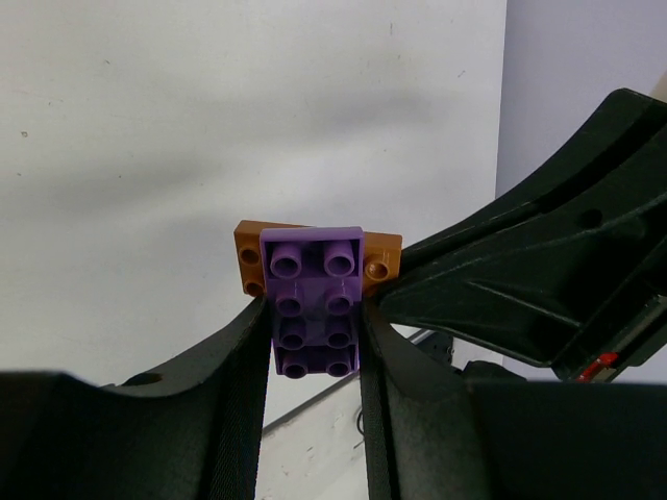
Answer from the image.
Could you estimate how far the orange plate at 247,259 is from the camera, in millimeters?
About 143 mm.
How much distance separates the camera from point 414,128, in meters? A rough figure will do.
About 0.47 m.
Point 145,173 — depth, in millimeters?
About 274 mm.
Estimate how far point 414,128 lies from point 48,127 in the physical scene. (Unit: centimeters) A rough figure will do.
About 36 cm.
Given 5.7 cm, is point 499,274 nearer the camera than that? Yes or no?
No.
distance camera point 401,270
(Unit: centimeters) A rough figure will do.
About 15 cm.
